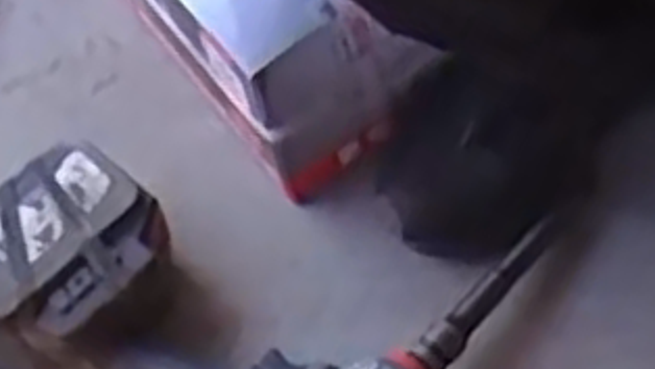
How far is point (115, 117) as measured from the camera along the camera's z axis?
846mm

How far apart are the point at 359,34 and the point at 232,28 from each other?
6.8 cm

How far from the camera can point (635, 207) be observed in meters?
0.738

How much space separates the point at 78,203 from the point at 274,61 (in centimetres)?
13.3

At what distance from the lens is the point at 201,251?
778 millimetres

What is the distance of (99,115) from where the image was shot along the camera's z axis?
33.33 inches

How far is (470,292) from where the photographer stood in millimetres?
705

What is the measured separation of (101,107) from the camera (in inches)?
33.45

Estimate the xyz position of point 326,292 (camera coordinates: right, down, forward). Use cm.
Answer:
(0.0, 6.2, 75.3)

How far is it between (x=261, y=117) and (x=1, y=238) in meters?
0.152

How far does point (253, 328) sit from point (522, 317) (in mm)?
154

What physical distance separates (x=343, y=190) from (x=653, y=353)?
205 mm

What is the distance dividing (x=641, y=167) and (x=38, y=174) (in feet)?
1.102

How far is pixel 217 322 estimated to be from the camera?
2.486 ft

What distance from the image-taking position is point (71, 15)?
898 mm

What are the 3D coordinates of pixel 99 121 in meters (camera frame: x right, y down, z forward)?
(-0.144, -0.040, 0.845)

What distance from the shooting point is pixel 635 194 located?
2.432ft

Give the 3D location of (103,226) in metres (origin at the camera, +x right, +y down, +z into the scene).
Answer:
(-0.118, 0.022, 0.704)
